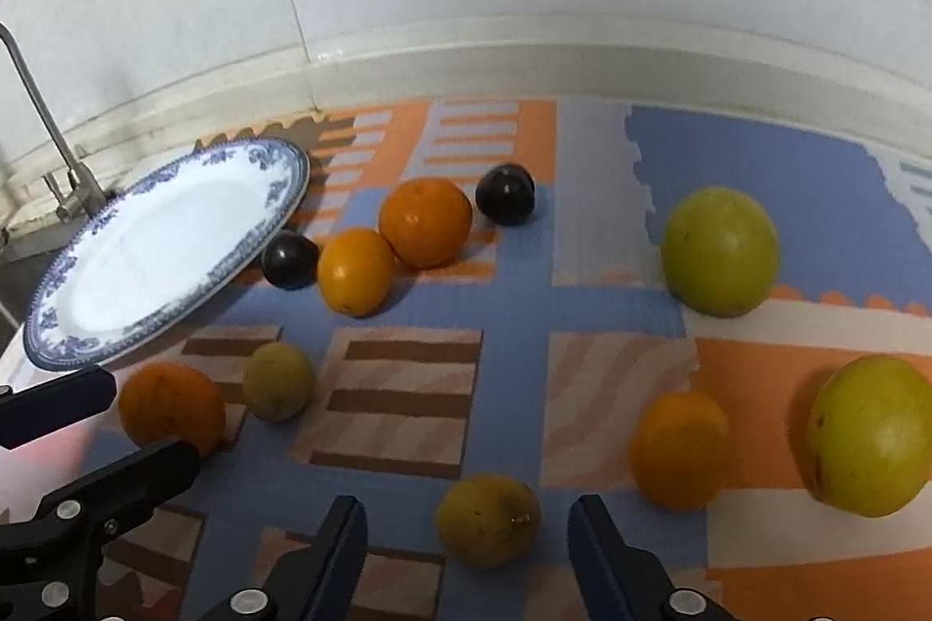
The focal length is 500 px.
Up or down in the image: which way must the empty blue-rimmed white plate located at [94, 323] move to reach the small yellow-brown fruit located at [486, 518]?
Answer:
down
I need the empty blue-rimmed white plate located at [94, 323] at the small yellow-brown fruit located at [486, 518]. Do I move it left or right in the picture?
Answer:
right
In image coordinates, is the small orange located at [678, 450] located right or left of the empty blue-rimmed white plate located at [94, 323]?
Answer:
right
From the camera's point of view, does the empty blue-rimmed white plate located at [94, 323] need to move closer or farther to get to the small orange located at [678, 450]?
Answer:
closer
